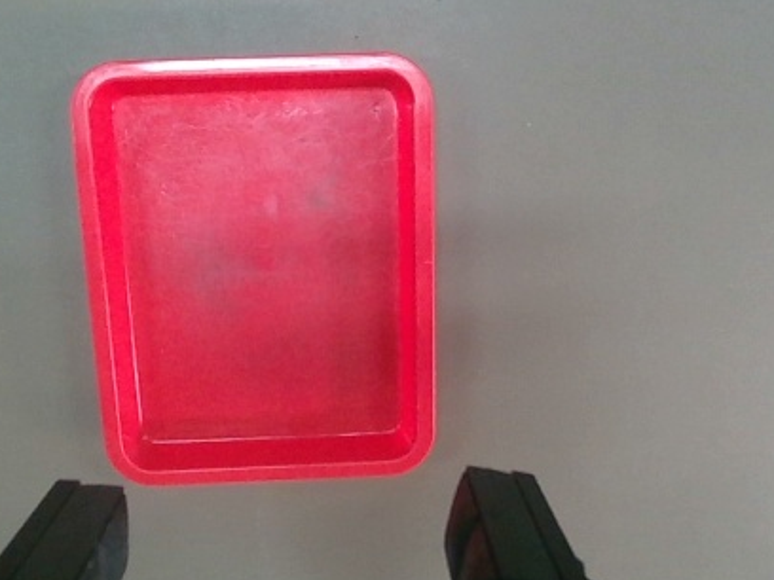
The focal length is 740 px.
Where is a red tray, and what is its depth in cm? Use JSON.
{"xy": [257, 188], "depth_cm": 57.3}
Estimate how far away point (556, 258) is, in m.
0.594
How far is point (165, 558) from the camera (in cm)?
63.7
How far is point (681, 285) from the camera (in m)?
0.601
